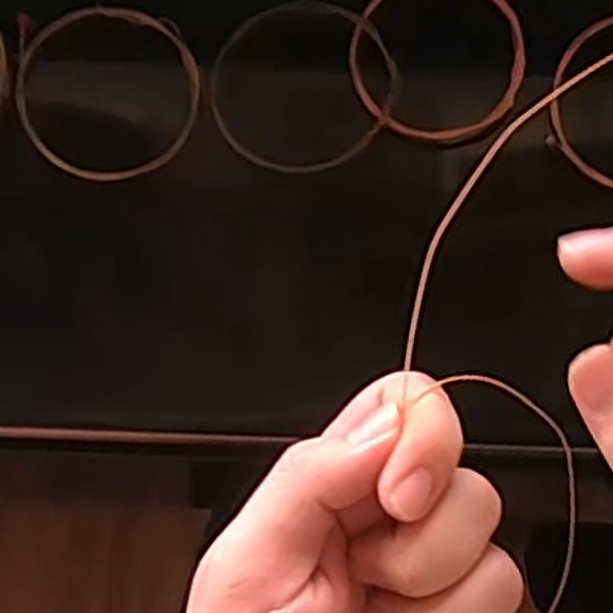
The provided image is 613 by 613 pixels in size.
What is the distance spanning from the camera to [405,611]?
0.224 meters

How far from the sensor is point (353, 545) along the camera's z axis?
0.762 feet

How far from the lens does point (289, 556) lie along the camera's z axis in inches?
8.47

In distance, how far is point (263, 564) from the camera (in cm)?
21.4

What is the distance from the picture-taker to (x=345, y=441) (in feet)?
0.720

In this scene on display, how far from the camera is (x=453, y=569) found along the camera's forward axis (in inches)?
8.51

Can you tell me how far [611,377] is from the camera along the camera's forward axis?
20.3 cm

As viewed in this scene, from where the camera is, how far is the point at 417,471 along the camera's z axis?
0.694 feet

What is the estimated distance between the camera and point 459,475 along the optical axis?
223 mm
